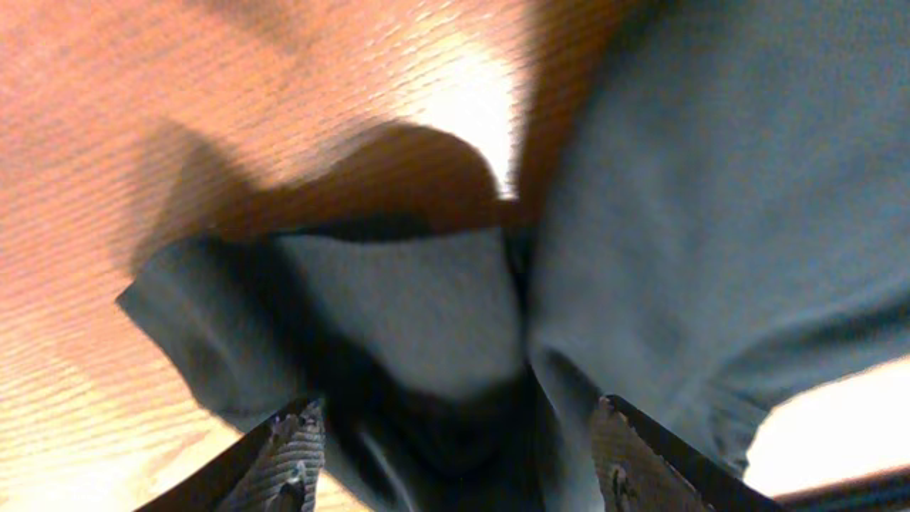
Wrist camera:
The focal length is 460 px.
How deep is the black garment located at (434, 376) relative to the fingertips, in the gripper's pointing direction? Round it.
The black garment located at (434, 376) is 0.05 m ahead.

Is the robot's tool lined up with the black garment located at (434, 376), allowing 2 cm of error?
no

